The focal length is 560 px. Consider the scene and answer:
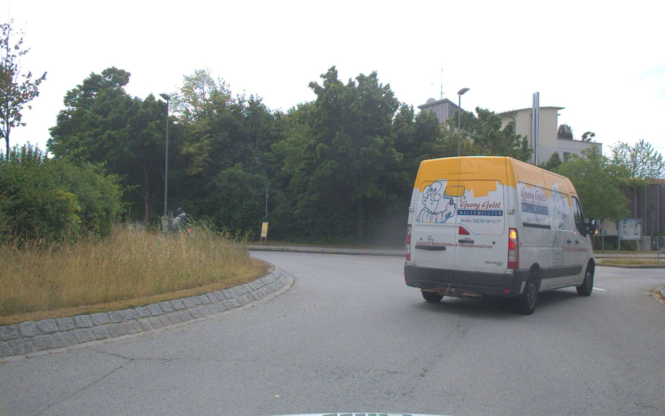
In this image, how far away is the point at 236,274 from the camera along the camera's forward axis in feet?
35.3

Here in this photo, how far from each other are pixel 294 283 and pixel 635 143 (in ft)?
192

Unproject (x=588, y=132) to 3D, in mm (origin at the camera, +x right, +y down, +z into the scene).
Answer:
(26196, -7338, 57125)

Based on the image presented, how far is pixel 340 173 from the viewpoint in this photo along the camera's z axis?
29857 mm

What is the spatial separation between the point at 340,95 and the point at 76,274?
22.6 meters

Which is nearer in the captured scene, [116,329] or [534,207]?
[116,329]

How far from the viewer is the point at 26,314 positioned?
20.8 ft

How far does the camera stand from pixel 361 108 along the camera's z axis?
29541mm

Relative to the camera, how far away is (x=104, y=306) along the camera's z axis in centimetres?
701

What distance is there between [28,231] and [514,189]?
819 centimetres

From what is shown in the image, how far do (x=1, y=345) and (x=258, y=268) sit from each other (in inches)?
287

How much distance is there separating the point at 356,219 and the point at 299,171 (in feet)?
14.0

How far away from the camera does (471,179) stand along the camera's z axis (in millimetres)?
8889

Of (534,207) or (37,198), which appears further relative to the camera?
(37,198)

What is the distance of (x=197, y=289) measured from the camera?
8.69 metres

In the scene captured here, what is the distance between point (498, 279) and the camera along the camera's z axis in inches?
334

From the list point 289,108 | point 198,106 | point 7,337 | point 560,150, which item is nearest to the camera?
point 7,337

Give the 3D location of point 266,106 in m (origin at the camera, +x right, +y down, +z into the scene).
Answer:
(-4.55, -6.63, 38.59)

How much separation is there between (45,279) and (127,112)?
2875cm

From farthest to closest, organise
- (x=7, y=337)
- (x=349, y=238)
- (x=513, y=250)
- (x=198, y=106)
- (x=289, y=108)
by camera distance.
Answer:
(x=289, y=108) > (x=198, y=106) > (x=349, y=238) > (x=513, y=250) > (x=7, y=337)

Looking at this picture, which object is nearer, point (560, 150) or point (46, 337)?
point (46, 337)

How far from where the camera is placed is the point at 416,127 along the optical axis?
32.7 metres

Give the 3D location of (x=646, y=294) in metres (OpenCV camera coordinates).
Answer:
(7.19, 1.88, 12.80)
